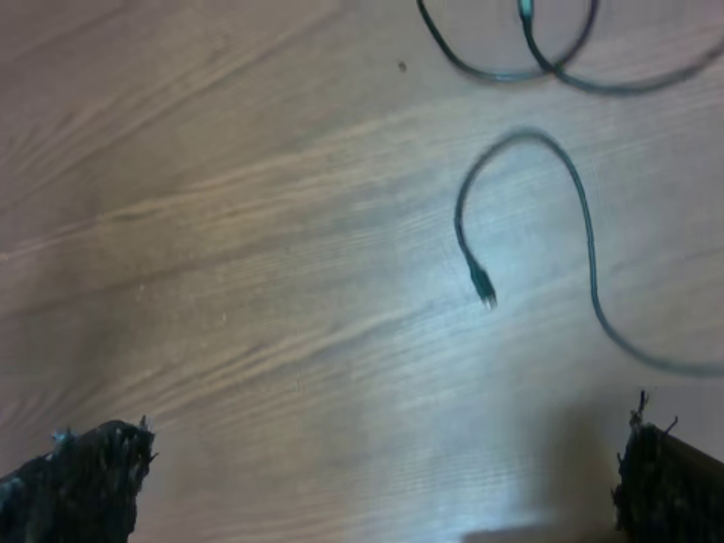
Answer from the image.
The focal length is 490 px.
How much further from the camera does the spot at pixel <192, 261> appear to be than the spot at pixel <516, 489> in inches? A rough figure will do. approx. 4 in
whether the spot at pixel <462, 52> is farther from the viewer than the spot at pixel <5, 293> nope
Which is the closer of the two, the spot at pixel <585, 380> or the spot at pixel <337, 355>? the spot at pixel <585, 380>
